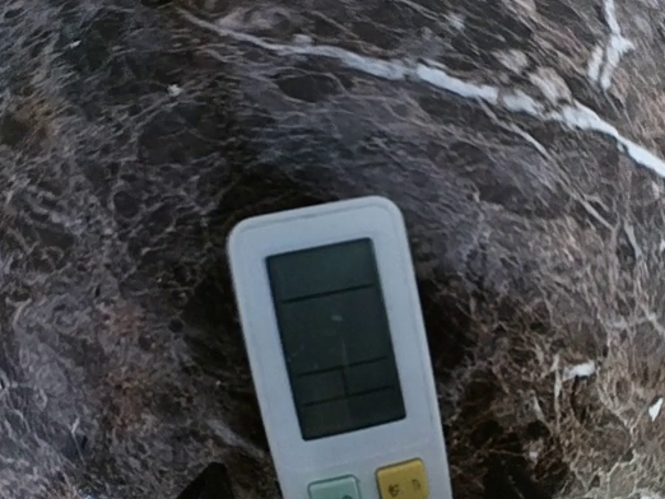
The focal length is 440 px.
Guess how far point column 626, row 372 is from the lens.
108 millimeters.

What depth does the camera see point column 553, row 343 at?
106 millimeters.

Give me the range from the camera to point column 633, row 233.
112 millimeters.

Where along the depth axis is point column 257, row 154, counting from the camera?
105 millimeters.

